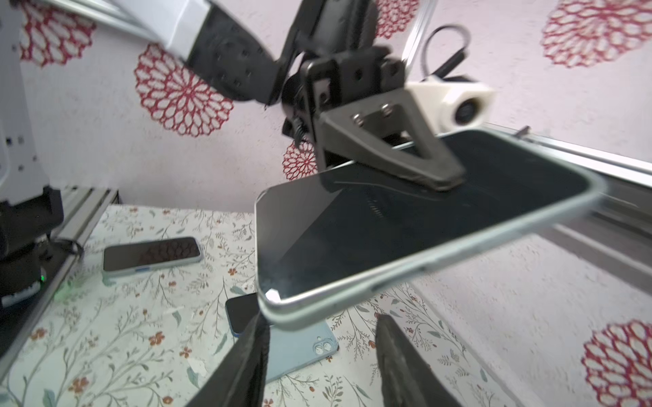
### Moving the pale grey-green phone case located at x=434, y=262 away from the photo's centre by pushing: which side is the pusher on, left or right?
left

### For the part of the pale grey-green phone case located at x=434, y=262 to be deleted by the crop, which half of the frame should be trimmed off, right or left?
right

